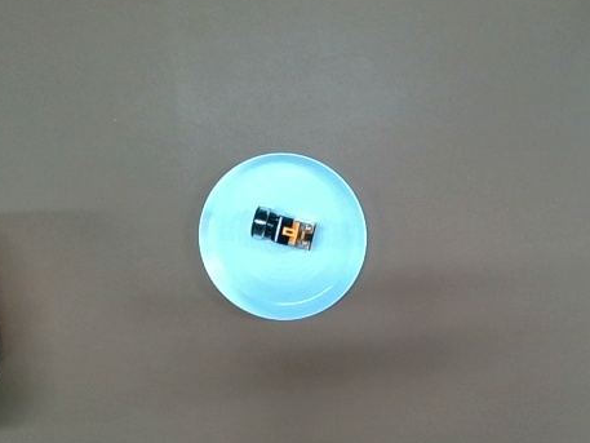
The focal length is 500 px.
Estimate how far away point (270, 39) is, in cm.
52.2
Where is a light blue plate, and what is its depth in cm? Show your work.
Location: (280, 283)
Endpoints: (199, 236), (366, 236)
Span in pixels = 366 - 199 = 167 px
Actual span ≈ 18.4 cm
Depth = focal length × actual span / span in pixels = 500 × 18.4 / 167 = 55.1 cm
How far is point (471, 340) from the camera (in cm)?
60.2
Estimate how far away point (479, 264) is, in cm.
58.1
